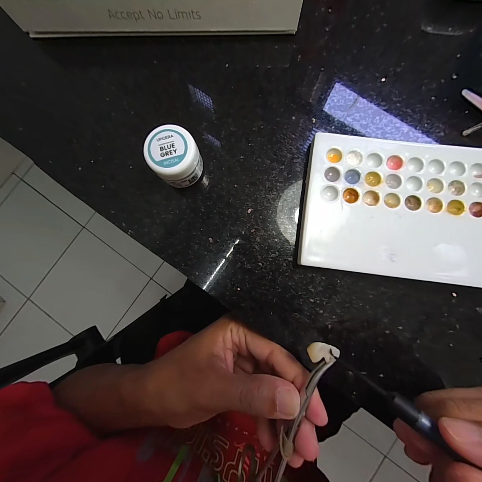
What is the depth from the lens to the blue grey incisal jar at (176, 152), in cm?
14.0
